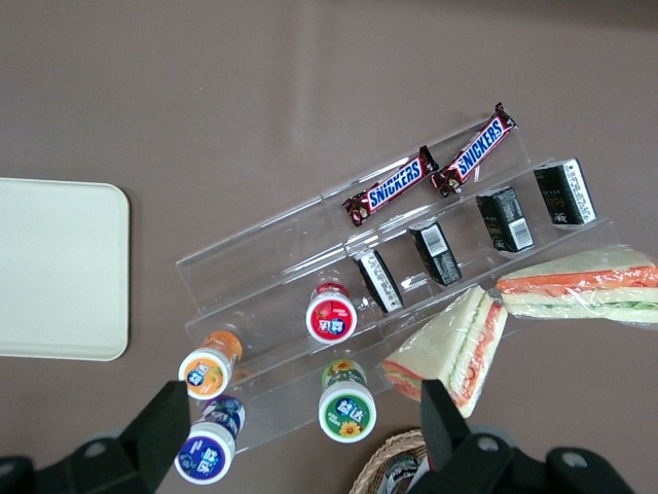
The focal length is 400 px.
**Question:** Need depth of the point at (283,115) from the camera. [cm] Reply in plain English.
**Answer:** The point at (283,115) appears at a camera distance of 57.2cm.

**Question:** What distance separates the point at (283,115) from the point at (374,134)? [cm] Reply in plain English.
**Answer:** The straight-line distance between the point at (283,115) and the point at (374,134) is 13.5cm.

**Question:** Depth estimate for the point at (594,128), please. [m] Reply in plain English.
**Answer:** The point at (594,128) is at a depth of 0.569m.

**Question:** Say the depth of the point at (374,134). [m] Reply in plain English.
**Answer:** From where the picture was taken, the point at (374,134) is about 0.573m away.

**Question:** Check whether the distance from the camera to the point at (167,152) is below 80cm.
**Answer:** Yes.

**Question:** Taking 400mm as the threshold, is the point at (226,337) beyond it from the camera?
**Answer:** Yes.

